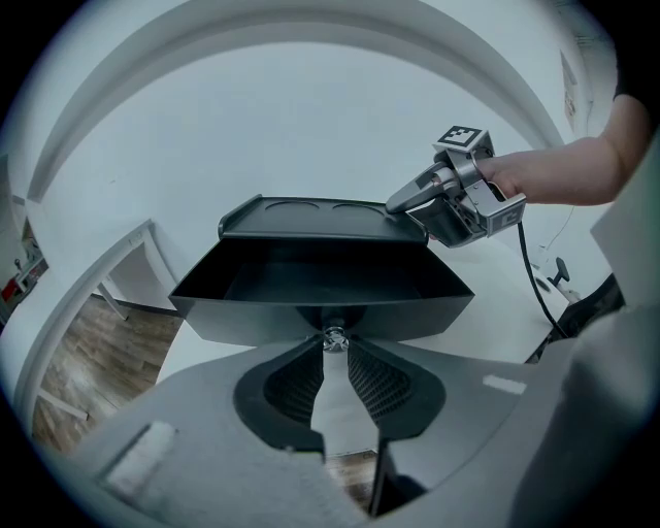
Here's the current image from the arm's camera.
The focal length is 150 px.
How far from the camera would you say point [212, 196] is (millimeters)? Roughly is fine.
460 millimetres
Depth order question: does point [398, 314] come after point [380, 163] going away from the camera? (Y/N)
N
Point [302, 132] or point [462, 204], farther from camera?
Point [302, 132]
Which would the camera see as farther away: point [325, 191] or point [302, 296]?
Point [325, 191]
